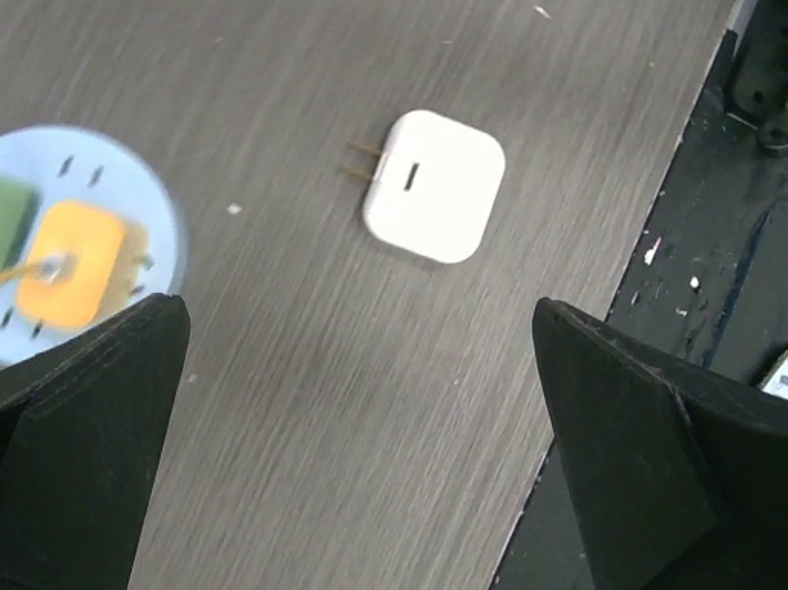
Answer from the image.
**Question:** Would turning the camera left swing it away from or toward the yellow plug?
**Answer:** Toward.

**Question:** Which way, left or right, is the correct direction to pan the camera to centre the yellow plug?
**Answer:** Left.

